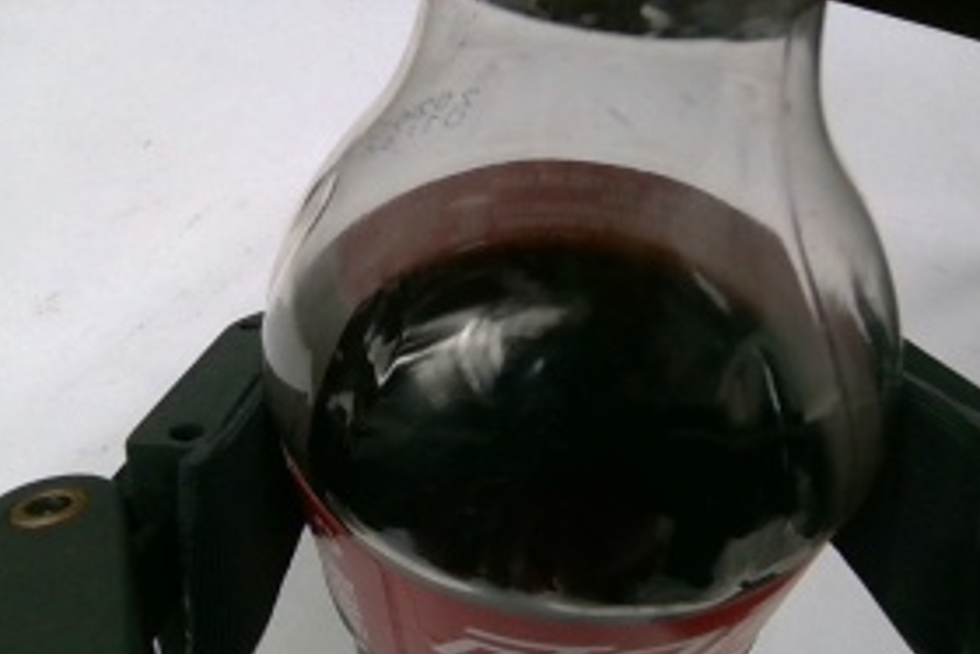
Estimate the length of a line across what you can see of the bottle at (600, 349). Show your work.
Actual span ≈ 6.8 cm
Opposite edges: (267, 349), (897, 349)
Span in pixels = 897 - 267 = 630 px
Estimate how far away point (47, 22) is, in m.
0.364
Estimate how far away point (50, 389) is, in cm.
23.2
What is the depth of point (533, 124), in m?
0.064
